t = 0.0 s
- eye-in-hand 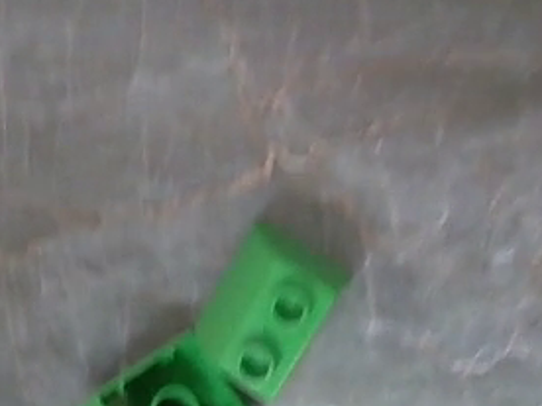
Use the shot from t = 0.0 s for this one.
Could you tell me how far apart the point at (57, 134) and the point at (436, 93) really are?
approximately 11.0 cm

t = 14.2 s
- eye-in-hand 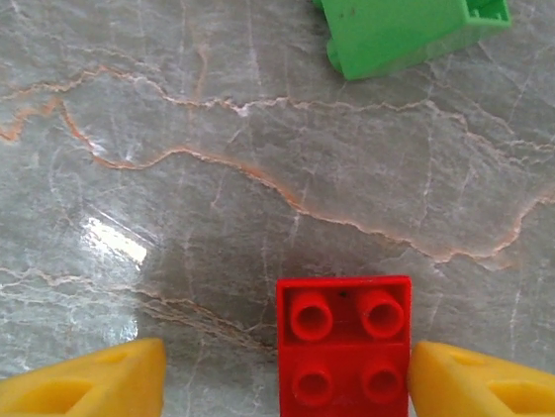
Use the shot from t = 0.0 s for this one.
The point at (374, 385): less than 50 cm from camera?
yes

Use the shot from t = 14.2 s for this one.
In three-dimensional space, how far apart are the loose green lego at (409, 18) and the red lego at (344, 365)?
approximately 7.8 cm

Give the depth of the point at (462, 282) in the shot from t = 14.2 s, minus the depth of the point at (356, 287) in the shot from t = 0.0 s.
-10.2 cm

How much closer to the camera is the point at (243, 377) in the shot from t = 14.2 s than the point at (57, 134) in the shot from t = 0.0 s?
11.7 cm

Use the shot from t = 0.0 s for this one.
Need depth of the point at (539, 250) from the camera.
approximately 19.7 cm

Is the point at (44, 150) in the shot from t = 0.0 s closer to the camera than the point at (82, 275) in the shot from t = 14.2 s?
no

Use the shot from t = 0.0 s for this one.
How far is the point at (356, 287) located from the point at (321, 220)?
approximately 2.1 cm

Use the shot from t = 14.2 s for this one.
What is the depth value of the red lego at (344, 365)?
approximately 9.1 cm

